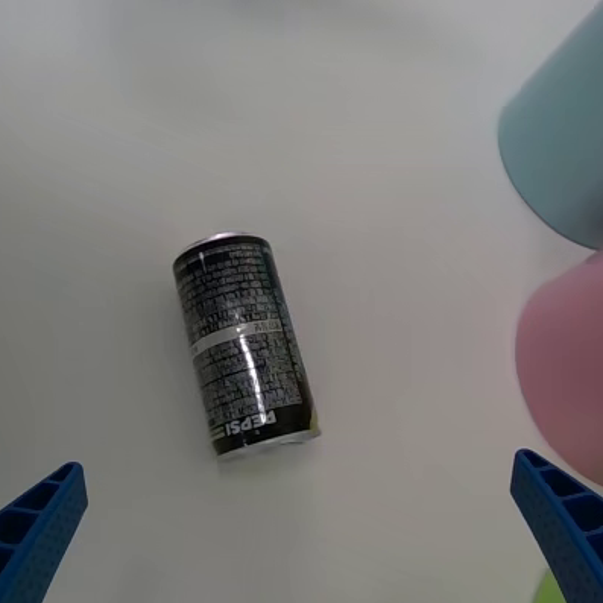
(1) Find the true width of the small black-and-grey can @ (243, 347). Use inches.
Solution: The small black-and-grey can @ (243, 347): about 2.0in.
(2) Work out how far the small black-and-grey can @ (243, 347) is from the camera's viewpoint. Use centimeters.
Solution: I'd say 27.2cm.
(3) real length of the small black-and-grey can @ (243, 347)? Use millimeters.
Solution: Roughly 101mm.
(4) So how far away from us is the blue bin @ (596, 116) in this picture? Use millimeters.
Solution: 369mm, roughly.
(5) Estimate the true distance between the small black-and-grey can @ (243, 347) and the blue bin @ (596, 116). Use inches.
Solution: Somewhere around 10.6in.
